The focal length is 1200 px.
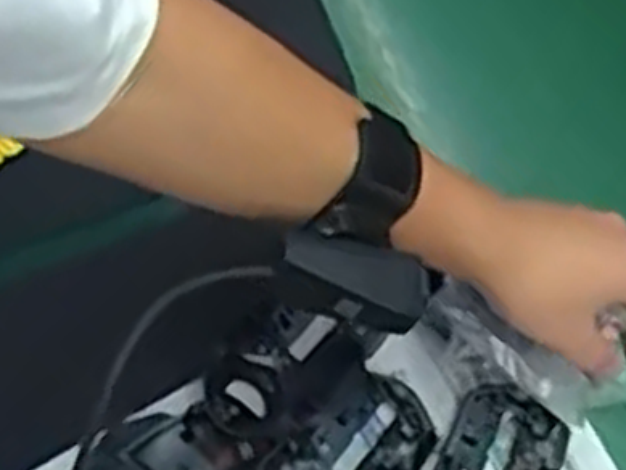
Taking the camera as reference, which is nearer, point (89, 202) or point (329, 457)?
point (329, 457)

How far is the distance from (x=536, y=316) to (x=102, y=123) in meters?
0.240

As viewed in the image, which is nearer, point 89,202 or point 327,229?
point 327,229

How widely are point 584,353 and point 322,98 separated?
0.212 metres

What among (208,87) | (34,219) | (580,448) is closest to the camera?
(208,87)

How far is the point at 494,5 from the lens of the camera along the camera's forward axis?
79.5 centimetres

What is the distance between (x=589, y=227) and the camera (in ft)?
1.945

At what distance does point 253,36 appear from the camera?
1.619 feet

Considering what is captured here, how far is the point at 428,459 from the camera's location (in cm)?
64.4

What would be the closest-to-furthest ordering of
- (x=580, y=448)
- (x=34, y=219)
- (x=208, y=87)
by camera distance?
(x=208, y=87) → (x=580, y=448) → (x=34, y=219)

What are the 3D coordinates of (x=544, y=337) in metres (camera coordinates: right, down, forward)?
(0.118, 0.052, 0.605)

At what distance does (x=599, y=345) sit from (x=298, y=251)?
8.18 inches

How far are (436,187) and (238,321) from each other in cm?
14.6

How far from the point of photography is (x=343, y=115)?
0.524 m

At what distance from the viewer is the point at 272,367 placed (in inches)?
26.17

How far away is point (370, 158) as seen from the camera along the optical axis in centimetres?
52.6

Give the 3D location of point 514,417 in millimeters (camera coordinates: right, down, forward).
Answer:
(109, 99, 644)

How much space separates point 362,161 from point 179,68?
0.096m

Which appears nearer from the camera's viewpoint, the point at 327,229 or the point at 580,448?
the point at 327,229

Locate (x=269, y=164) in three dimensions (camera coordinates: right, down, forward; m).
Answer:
(-0.018, -0.028, 0.496)

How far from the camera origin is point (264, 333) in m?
0.653

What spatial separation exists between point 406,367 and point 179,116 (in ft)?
0.803

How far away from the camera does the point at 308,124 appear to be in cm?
50.5
